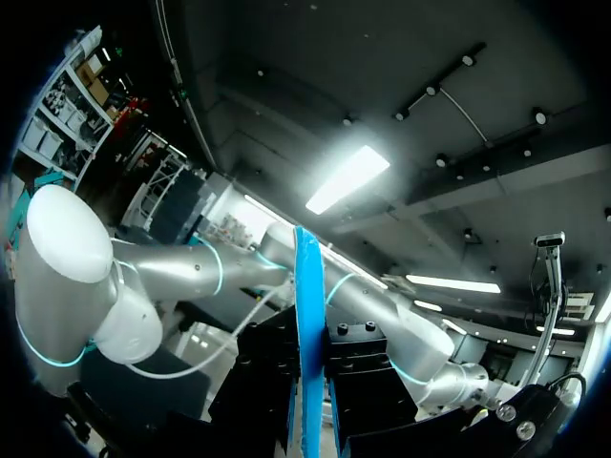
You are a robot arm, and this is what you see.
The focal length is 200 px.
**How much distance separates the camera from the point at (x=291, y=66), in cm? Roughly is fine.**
176 cm

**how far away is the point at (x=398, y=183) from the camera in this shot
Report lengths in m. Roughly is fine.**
2.63 m

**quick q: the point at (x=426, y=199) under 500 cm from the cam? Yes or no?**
yes

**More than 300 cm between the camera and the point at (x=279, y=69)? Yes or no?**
no

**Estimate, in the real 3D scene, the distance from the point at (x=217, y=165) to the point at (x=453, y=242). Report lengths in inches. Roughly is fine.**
224 in

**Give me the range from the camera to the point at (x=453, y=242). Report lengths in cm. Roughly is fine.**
287 cm

